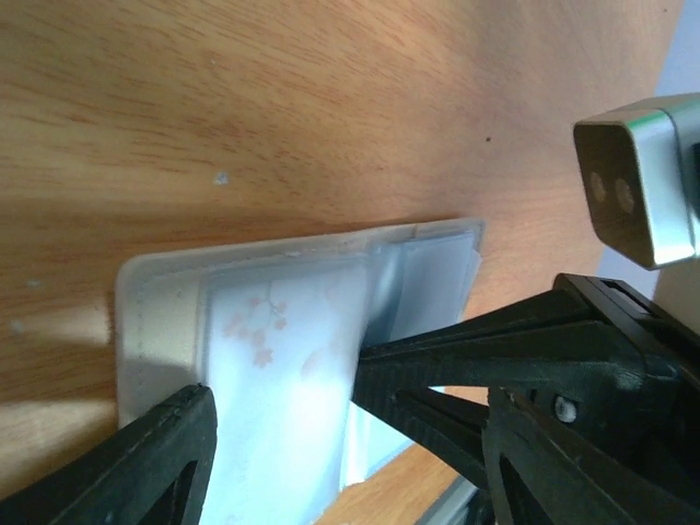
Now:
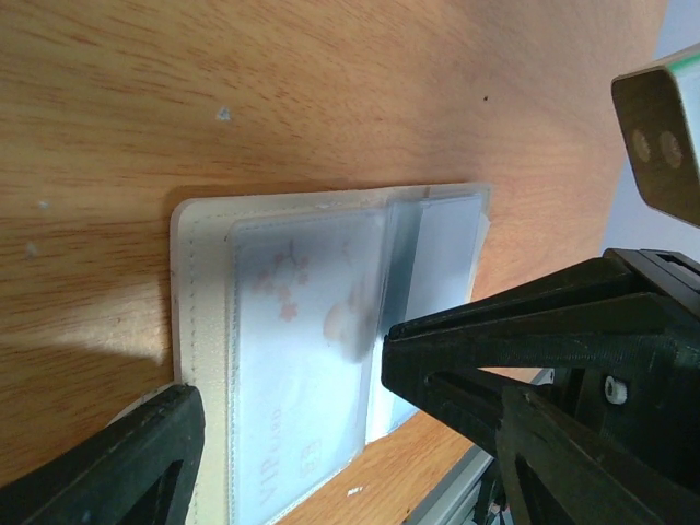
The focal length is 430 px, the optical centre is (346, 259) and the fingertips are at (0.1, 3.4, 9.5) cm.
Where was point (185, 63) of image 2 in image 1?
[183, 133]
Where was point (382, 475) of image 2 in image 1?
[367, 510]
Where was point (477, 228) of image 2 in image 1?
[468, 264]
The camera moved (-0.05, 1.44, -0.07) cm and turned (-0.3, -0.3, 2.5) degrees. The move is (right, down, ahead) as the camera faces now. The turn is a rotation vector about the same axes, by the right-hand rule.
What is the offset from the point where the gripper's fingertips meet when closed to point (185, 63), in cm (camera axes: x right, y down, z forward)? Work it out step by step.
Same point in image 1: (183, 133)
Lens distortion: small
With the camera's turn undone = (183, 133) rotated by (0.3, 0.3, -2.5) degrees = (180, 138)
Parallax in y = 138 - 63 = 75 px
Pixels from centre = 138 - 259 = -121 px
Depth = (focal length * move down - pixels from centre * move ahead) / parallax = (430 * 1.44 - (-121) * (-0.07)) / 75 = (619.2 - 8.47) / 75 = 610.73 / 75 = 8.1 cm
Right of the camera = (x - centre x) * depth / focal length = (185 - 346) * 8.1 / 430 = -3.0 cm
Down from the camera = (y - centre y) * depth / focal length = (63 - 259) * 8.1 / 430 = -3.7 cm
From the fingertips = (right, down, depth) - fingertips = (-3.0, -3.7, 8.1) - (0.1, 3.4, 9.5) = (-3.1, -7.1, -1.4) cm
Would closing now pinch that exact spot? no
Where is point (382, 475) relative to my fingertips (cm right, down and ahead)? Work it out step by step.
Same point in image 1: (367, 510)
Lens distortion: small
With the camera's turn undone = (367, 510) rotated by (0.3, 0.3, -2.5) degrees = (380, 506)
Parallax in y = 506 - 475 = 31 px
Pixels from centre = 506 - 259 = 247 px
Depth = (focal length * move down - pixels from centre * move ahead) / parallax = (430 * 1.44 - 247 * (-0.07)) / 31 = (619.2 - (-17.29)) / 31 = 636.49 / 31 = 20.5 cm
Right of the camera = (x - centre x) * depth / focal length = (382 - 346) * 20.5 / 430 = 1.7 cm
Down from the camera = (y - centre y) * depth / focal length = (475 - 259) * 20.5 / 430 = 10.3 cm
From the fingertips = (right, down, depth) - fingertips = (1.7, 10.3, 20.5) - (0.1, 3.4, 9.5) = (1.6, 6.9, 11.0) cm
Would closing now pinch that exact spot? no
